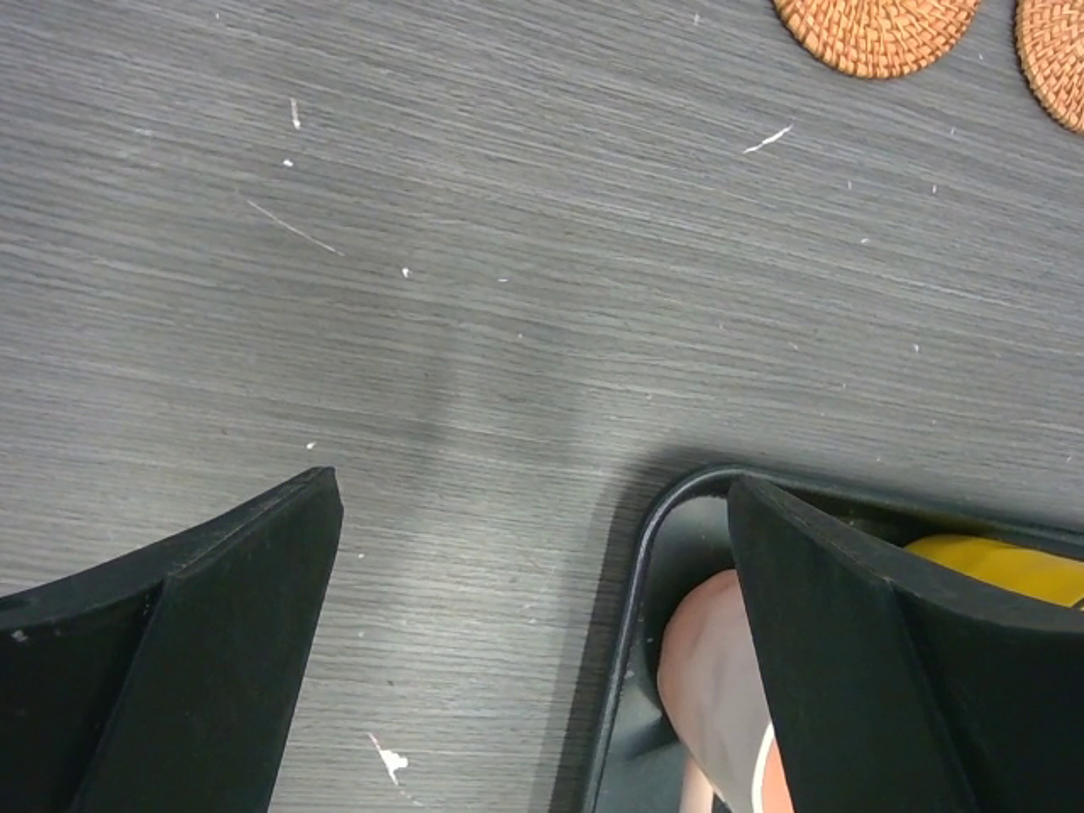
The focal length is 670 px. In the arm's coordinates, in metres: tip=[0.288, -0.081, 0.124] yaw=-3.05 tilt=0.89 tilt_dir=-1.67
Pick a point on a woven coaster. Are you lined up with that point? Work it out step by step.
Woven coaster: at (868, 38)
Going straight down, the gripper lands at: (470, 449)
Error right in the picture ≈ 0.165 m
Error up in the picture ≈ 0.174 m
Picture right, in the arm's axes = (cos(yaw), sin(yaw)) = (cos(-3.05), sin(-3.05)) = (-0.996, -0.091)
Picture up, in the arm's axes = (-sin(yaw), cos(yaw)) = (0.091, -0.996)
Move = error right × picture right + error up × picture up = 0.165 × (-0.996, -0.091) + 0.174 × (0.091, -0.996) = (-0.149, -0.188) m
Target = tip + move = (0.288, -0.081) + (-0.149, -0.188) = (0.139, -0.269) m
Distance to move = √((-0.149)² + (-0.188)²) = 0.240 m
Lined up (within 0.02 m)? 0.240 ≥ 0.02, so no
